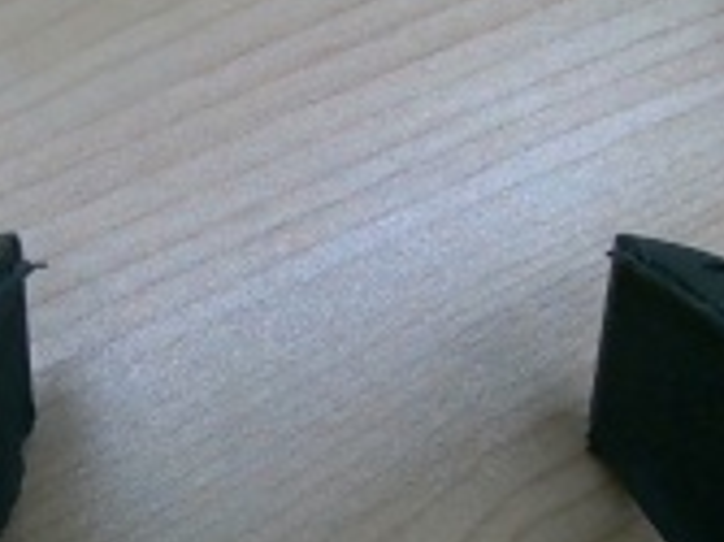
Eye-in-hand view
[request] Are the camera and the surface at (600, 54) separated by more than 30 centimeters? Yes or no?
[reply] No.
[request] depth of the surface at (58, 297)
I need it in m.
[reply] 0.112
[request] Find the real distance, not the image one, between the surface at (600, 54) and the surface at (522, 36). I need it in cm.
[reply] 1.1
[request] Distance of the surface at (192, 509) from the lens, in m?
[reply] 0.102
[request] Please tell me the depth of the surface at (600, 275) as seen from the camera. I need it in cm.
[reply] 12.3
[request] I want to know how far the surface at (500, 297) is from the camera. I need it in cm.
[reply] 11.9
